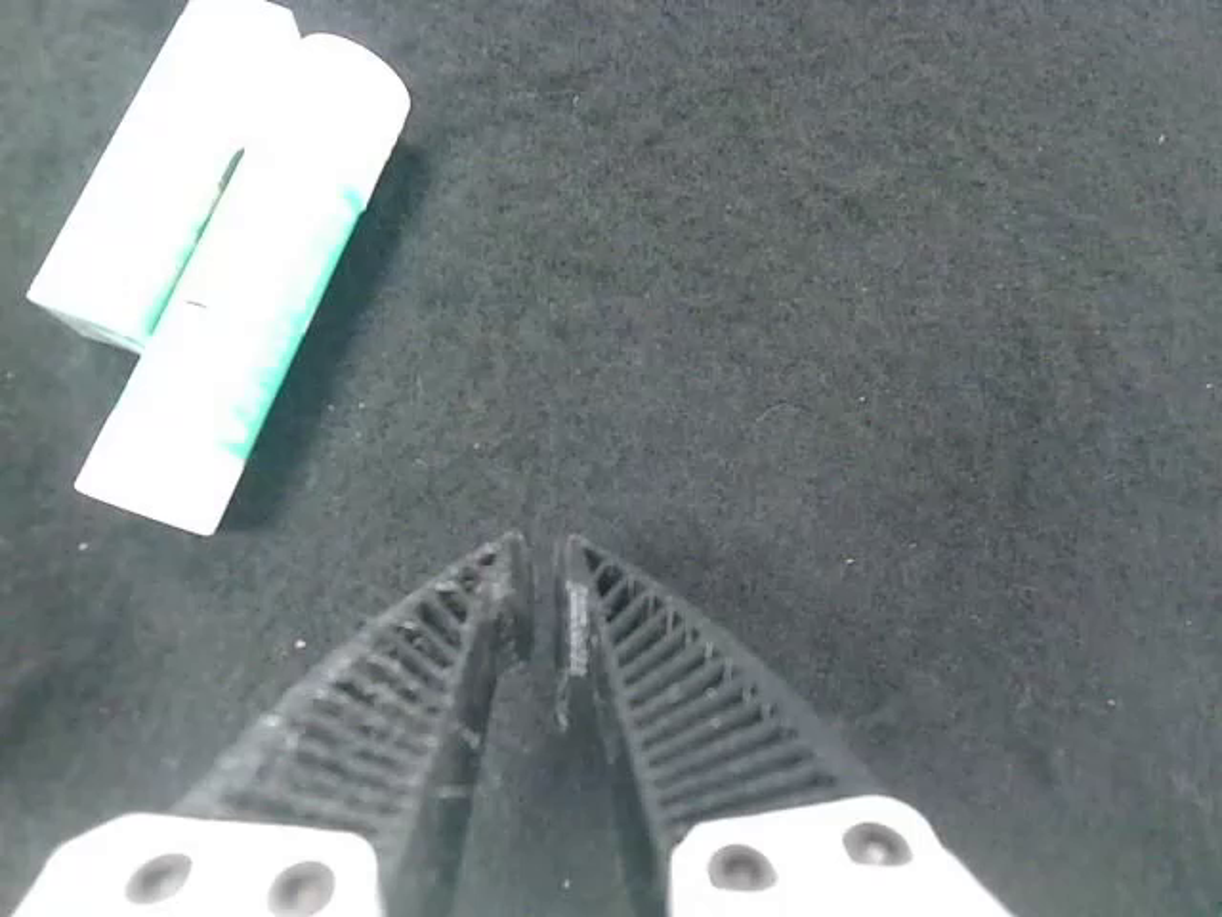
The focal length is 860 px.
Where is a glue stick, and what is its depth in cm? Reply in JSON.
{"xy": [260, 341], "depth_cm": 13.4}
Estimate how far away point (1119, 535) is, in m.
0.170
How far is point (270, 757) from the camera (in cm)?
8.7
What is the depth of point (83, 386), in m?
0.143
